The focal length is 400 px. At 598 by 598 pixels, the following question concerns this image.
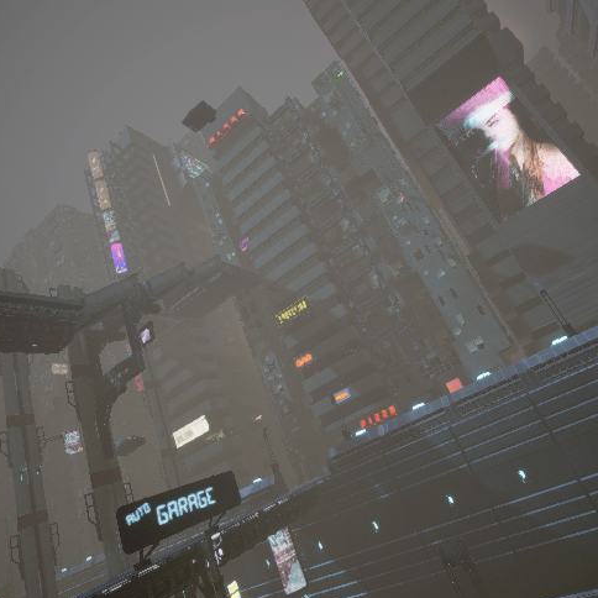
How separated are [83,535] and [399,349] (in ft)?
224

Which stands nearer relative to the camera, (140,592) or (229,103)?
(140,592)

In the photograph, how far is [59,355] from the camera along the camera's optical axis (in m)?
82.6

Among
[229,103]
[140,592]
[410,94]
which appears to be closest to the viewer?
[140,592]

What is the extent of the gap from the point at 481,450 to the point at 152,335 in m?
26.4

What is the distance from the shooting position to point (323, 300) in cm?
4791

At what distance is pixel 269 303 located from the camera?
5589 centimetres

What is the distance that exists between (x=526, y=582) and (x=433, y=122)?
44.0 meters

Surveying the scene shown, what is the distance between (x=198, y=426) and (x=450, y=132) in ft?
191

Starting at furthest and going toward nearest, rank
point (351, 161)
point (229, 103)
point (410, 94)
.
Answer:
point (229, 103)
point (351, 161)
point (410, 94)

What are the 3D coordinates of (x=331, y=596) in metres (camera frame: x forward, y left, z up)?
(32.09, -2.76, -24.54)

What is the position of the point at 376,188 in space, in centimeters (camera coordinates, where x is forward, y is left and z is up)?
(5137, -1019, 1442)

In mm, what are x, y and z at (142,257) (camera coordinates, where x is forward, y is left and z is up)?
(67258, 25692, 6831)

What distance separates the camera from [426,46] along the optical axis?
144ft

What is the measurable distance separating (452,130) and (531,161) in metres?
12.5

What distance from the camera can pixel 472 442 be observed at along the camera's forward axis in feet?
92.2

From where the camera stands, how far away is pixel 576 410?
82.1ft

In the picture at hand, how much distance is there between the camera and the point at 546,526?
81.8 feet

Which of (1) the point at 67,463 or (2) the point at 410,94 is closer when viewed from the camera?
(2) the point at 410,94

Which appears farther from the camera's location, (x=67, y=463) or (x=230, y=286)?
(x=67, y=463)

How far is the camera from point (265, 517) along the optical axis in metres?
27.7

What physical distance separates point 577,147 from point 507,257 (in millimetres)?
13152

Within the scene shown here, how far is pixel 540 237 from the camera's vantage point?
37.4 metres
